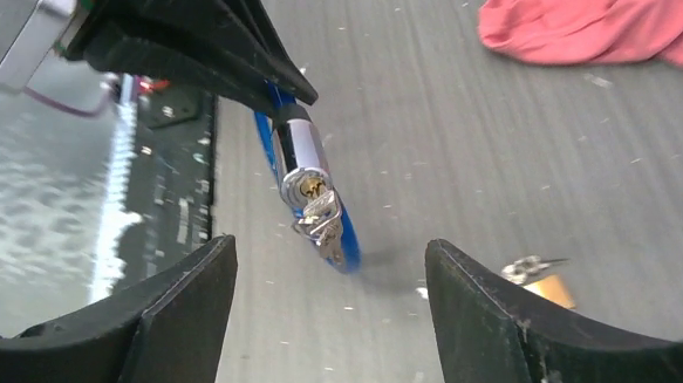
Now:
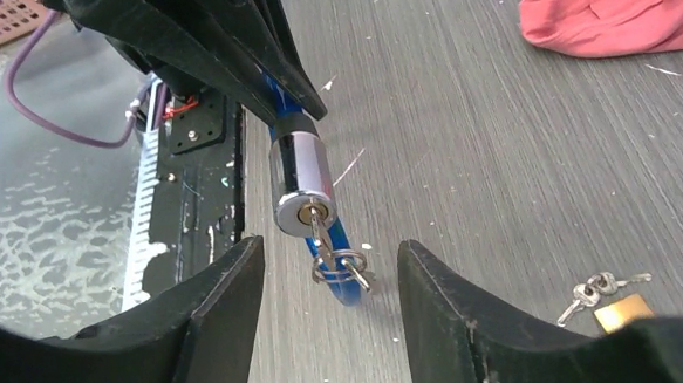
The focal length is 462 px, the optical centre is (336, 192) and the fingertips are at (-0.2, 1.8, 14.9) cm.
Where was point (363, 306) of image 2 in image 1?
[322, 277]
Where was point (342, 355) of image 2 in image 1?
[300, 320]
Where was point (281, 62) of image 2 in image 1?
[271, 64]
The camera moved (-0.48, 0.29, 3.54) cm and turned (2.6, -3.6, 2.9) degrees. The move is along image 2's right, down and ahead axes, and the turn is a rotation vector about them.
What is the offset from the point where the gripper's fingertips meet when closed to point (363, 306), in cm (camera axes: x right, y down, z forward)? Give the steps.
Match in image 1: (322, 277)
Lens distortion: small
With the camera's turn undone = (322, 277) rotated by (-2.6, 3.6, -2.9) degrees = (356, 299)
Shift in x = 356 - 363 = -7 px, too small to triangulate
Estimated depth: about 35.9 cm
Right of the camera = (x - centre x) * depth / focal length = (363 - 336) * 35.9 / 462 = 2.1 cm
Down from the camera = (y - centre y) * depth / focal length = (306 - 192) * 35.9 / 462 = 8.9 cm
Offset = (right, down, depth) - fingertips = (2.1, 8.9, 35.9) - (-0.2, 1.8, 14.9) = (2.3, 7.1, 21.0) cm
Would closing now pinch that exact spot? no
